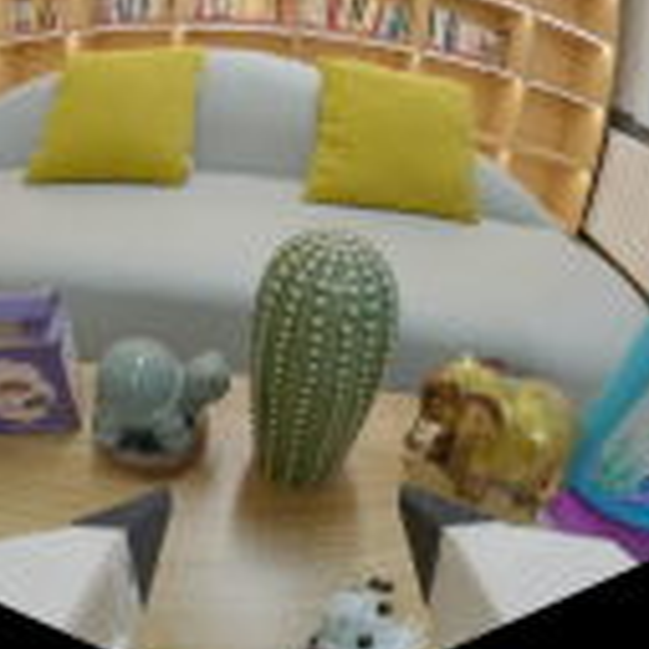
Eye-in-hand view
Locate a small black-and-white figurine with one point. [365, 631]
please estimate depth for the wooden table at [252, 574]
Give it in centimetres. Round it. Close to 25 cm.
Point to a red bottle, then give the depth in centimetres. I don't see the red bottle anywhere in the frame.
